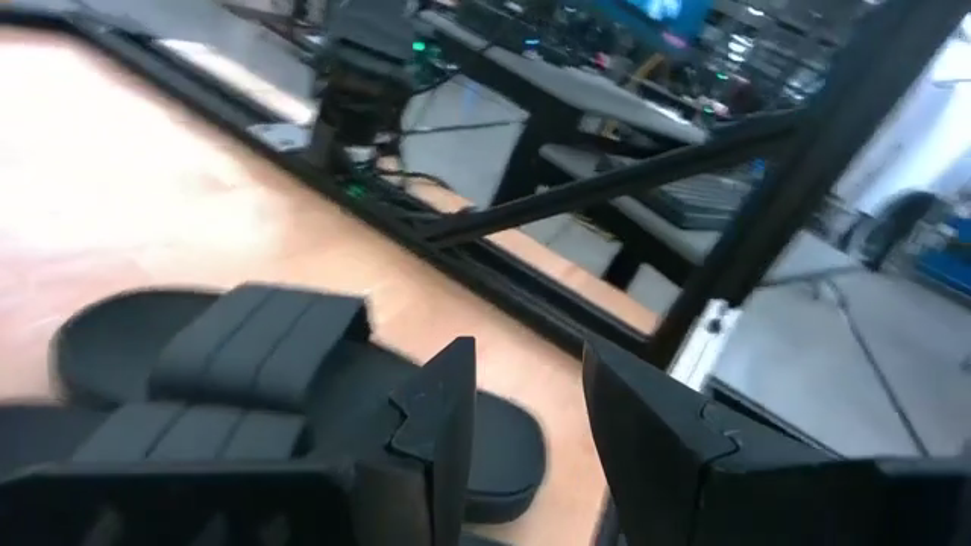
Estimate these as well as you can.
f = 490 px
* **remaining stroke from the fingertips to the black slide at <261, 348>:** 94 mm
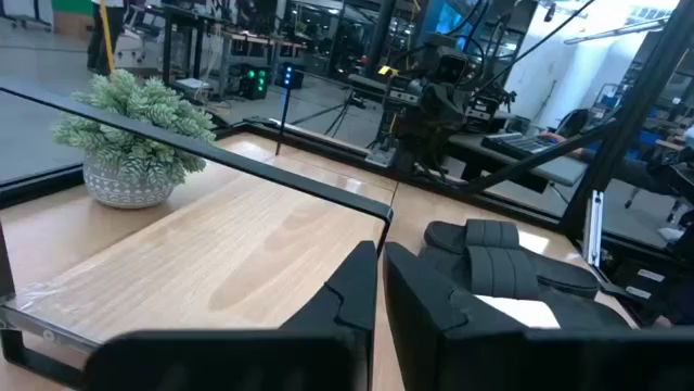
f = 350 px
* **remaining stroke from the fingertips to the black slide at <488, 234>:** 322 mm
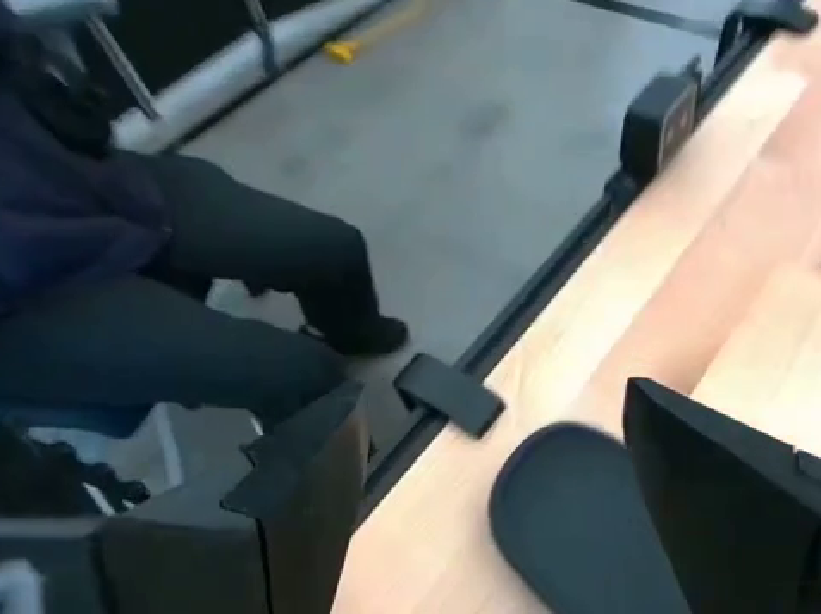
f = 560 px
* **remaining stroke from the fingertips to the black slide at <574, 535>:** 85 mm
